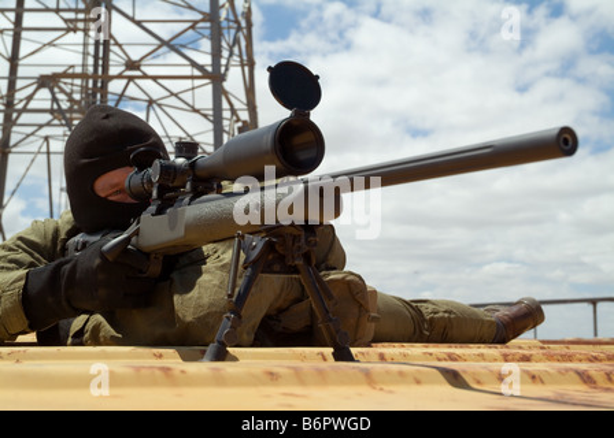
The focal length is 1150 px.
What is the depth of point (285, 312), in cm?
208.9
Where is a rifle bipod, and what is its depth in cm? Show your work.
Pixel: (278, 263)
Edges: (224, 360), (300, 226)
Size in the image = sqrt((300 - 224)^2 + (360 - 226)^2) = 154 px
True size ≈ 21.4 cm
Distance from the camera = focal length * true size / size in the image = 1150 * 21.4 / 154 = 159.8 cm
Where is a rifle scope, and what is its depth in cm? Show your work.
Pixel: (240, 159)
Edges: (126, 185), (322, 138)
Size in the image = sqrt((322 - 126)^2 + (185 - 138)^2) = 202 px
True size ≈ 26.8 cm
Distance from the camera = focal length * true size / size in the image = 1150 * 26.8 / 202 = 152.6 cm
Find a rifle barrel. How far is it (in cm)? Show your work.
Pixel: (470, 159)
Edges: (328, 175), (577, 140)
Size in the image = sqrt((577 - 328)^2 + (175 - 140)^2) = 251 px
True size ≈ 28.1 cm
Distance from the camera = focal length * true size / size in the image = 1150 * 28.1 / 251 = 128.7 cm
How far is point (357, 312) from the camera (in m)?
2.040
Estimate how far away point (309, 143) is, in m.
1.525
